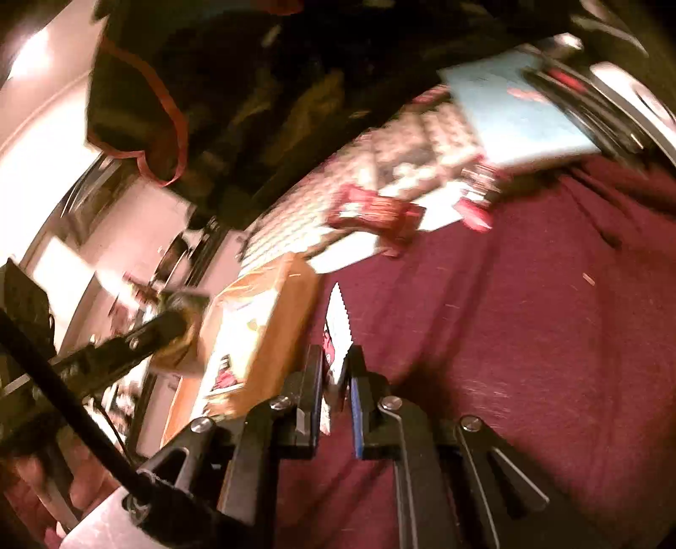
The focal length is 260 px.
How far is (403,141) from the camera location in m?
0.23

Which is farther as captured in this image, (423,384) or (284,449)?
(423,384)

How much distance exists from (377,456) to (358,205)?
0.18m

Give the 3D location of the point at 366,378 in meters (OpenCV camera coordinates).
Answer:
(0.011, 0.035, 0.093)

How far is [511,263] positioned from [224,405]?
0.26 metres

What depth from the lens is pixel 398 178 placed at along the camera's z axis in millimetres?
217

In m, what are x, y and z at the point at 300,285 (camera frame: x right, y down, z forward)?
(-0.034, -0.001, 0.250)

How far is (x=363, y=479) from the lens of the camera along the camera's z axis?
0.12 metres

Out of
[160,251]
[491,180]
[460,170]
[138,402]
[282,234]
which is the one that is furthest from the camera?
[160,251]

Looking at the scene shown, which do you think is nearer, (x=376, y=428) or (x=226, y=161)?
(x=376, y=428)

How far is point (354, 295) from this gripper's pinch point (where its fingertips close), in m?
0.09

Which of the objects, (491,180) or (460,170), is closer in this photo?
(491,180)

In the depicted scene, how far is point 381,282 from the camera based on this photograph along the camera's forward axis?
19.9 cm

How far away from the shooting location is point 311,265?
0.27 metres

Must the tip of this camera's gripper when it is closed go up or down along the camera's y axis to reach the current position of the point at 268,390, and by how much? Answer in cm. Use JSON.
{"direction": "down", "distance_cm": 4.9}

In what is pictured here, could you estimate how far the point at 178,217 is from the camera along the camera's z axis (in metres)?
1.43

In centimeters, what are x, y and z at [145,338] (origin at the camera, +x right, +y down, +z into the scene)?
(-11.2, 3.1, 12.1)

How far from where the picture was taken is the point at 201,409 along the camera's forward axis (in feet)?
1.05

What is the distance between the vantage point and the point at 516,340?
102 mm

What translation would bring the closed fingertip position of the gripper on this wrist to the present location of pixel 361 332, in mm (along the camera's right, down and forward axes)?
(17, -3, 57)

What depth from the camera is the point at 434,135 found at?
0.20 meters

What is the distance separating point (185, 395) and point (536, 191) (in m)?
0.47

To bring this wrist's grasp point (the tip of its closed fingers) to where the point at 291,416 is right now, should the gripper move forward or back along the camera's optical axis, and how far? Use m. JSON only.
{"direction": "back", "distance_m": 0.054}

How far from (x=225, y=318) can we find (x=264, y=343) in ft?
0.78

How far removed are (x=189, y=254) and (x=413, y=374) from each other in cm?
131.5

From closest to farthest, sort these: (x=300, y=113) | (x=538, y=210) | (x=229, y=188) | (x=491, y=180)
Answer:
(x=538, y=210) < (x=491, y=180) < (x=300, y=113) < (x=229, y=188)

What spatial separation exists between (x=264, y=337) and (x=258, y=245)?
9.08 inches
